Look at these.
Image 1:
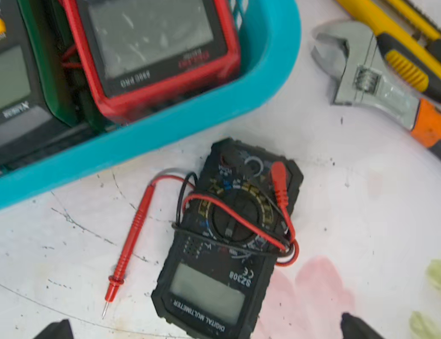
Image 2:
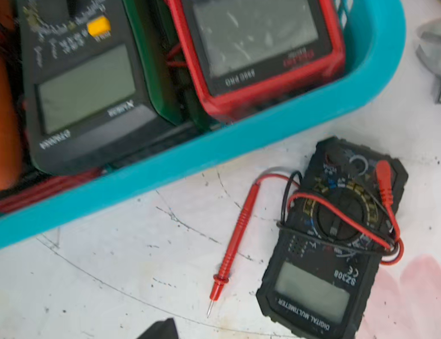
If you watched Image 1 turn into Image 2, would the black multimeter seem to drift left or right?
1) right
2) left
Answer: 1) right
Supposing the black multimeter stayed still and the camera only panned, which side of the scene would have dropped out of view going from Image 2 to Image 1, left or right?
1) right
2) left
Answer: 2) left
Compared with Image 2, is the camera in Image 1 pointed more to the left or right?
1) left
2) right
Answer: 2) right
